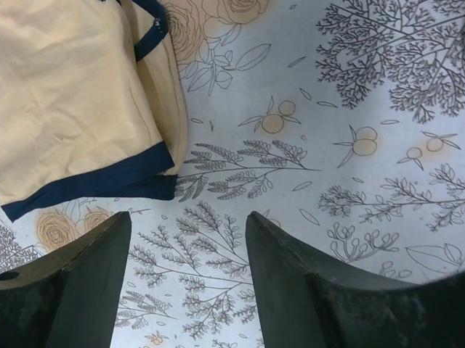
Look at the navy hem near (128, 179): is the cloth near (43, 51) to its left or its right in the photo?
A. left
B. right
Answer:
A
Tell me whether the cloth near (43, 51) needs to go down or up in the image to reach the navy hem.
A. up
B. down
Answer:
B
